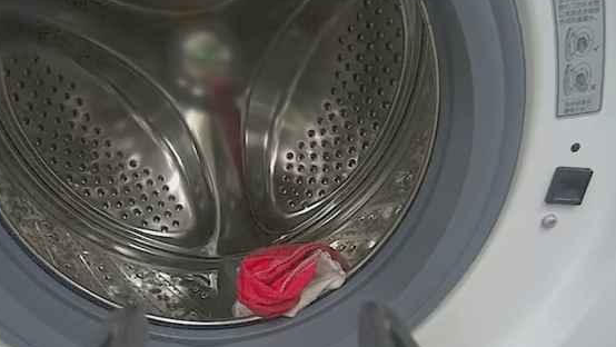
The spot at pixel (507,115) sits 285 millimetres from the camera.
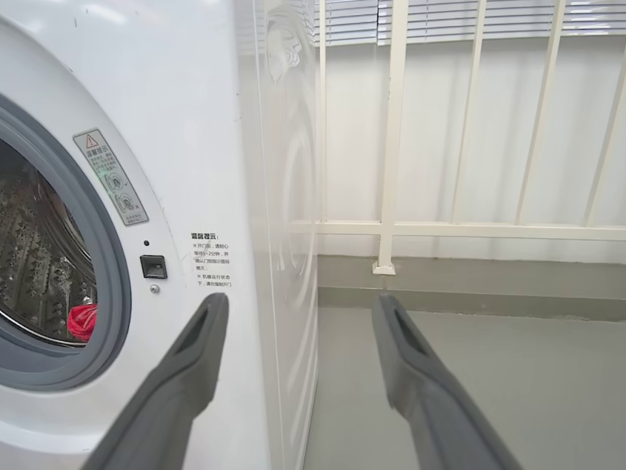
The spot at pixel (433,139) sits 1040 millimetres from the camera.
